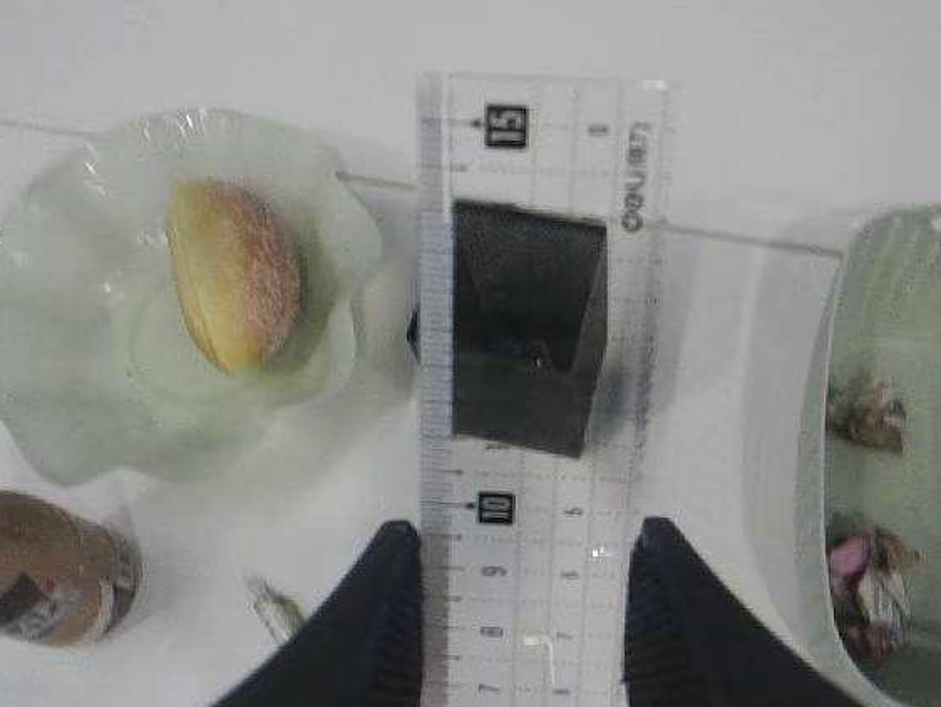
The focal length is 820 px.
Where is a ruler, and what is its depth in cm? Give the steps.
Location: (528, 528)
Edge pixels: (422, 438), (643, 438)
Size in pixels = 643 - 422 = 221 px
Real size ≈ 2.9 cm
Depth = focal length × real size / size in pixels = 820 × 2.9 / 221 = 10.8 cm
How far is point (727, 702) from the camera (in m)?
0.07
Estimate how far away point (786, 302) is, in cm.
45.2
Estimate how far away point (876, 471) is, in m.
0.41
